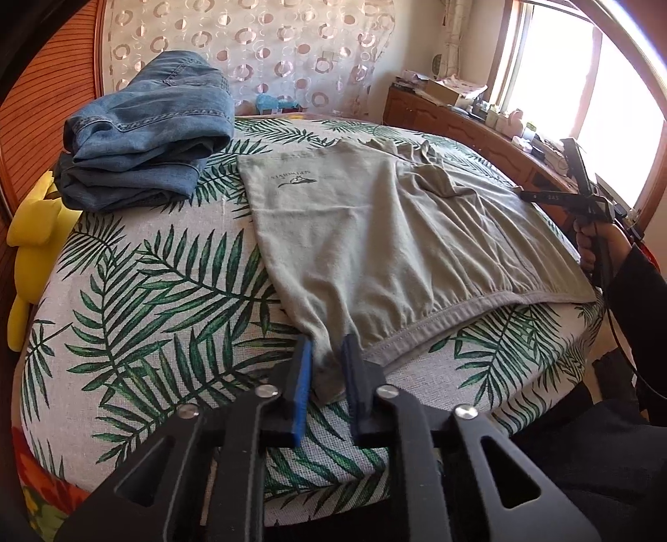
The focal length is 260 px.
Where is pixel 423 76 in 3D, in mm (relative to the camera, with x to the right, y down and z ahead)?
(755, -1602, 1441)

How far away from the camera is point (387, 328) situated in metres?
0.129

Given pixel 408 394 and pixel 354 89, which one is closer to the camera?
pixel 408 394

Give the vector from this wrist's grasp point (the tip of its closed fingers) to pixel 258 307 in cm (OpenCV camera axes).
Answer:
(-3.6, -2.0, 0.3)

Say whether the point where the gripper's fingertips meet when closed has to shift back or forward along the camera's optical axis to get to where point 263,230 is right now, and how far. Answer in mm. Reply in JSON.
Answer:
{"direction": "forward", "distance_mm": 36}

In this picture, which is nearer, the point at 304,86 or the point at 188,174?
the point at 188,174

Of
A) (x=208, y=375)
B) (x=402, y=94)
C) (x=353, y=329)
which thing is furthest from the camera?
(x=402, y=94)

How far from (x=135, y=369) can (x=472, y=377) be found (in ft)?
0.592

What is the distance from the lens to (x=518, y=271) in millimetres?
183

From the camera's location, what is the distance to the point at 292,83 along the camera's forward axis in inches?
58.35

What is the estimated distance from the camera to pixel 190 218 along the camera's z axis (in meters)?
0.174

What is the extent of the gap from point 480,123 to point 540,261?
5.292 ft

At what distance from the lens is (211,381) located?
0.341 ft

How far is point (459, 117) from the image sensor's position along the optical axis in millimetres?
1230

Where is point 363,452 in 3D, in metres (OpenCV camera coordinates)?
(0.015, 0.074, 0.092)

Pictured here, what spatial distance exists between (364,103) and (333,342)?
7.231ft

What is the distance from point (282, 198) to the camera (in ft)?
0.649

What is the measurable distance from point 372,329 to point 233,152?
249 millimetres

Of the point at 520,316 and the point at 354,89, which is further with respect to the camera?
the point at 354,89

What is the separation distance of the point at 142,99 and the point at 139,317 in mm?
220

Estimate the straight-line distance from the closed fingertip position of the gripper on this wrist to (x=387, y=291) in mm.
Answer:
45

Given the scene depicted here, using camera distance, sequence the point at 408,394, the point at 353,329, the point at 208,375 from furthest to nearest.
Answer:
the point at 353,329 > the point at 208,375 > the point at 408,394

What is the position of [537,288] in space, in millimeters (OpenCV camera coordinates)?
(183, 7, 170)

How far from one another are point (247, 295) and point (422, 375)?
103 mm

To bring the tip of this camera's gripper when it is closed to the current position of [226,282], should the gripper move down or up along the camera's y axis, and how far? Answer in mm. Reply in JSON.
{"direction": "up", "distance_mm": 34}

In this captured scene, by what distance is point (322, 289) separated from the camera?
0.139 m

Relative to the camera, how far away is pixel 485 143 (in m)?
1.133
